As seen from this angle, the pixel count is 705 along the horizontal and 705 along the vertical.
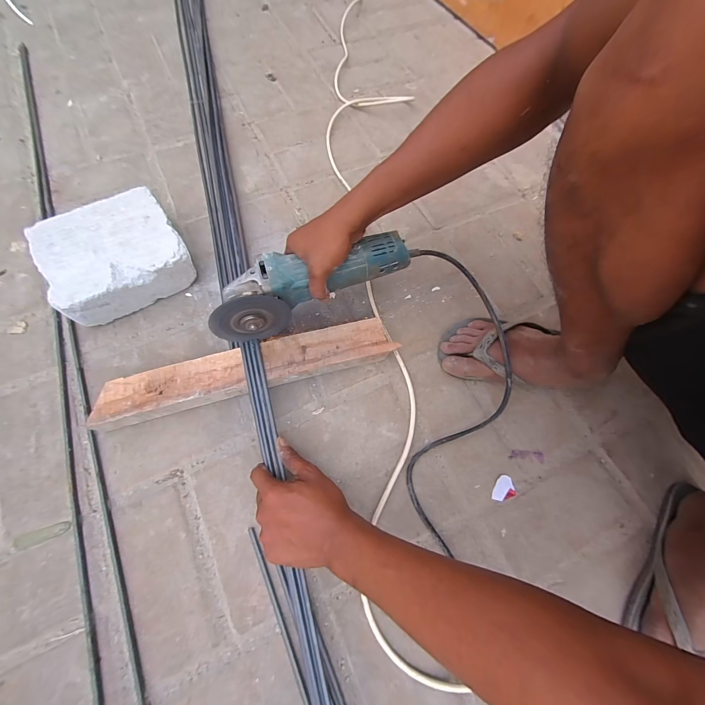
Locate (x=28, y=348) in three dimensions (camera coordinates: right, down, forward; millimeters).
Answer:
(-488, -6, 474)

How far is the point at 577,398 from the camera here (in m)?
0.487

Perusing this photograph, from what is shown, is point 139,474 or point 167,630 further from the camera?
point 139,474

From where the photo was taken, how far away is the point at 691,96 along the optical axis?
135 millimetres

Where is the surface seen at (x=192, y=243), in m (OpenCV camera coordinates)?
(-0.289, -0.197, 0.572)

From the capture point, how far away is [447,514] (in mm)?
423

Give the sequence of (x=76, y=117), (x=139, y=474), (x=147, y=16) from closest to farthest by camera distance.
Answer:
(x=139, y=474) → (x=76, y=117) → (x=147, y=16)

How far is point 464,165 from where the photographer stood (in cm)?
34.1

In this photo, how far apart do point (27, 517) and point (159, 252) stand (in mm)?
380

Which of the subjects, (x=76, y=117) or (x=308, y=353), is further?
(x=76, y=117)

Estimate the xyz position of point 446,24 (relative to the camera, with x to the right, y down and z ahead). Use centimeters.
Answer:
(26.6, -92.5, 88.8)

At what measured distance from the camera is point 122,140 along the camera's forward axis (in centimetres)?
66.6

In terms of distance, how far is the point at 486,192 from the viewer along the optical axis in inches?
25.27

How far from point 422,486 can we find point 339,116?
0.774 metres

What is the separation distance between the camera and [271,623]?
37.0 centimetres

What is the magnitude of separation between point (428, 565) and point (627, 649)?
12.5cm

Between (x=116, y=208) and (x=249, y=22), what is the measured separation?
2.525 feet

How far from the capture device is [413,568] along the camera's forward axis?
0.863ft

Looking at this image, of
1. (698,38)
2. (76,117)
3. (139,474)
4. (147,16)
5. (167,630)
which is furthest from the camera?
(147,16)

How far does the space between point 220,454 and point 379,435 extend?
0.732 ft

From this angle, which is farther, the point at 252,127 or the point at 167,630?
the point at 252,127

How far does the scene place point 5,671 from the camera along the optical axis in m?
0.337

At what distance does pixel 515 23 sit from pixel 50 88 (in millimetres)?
1116
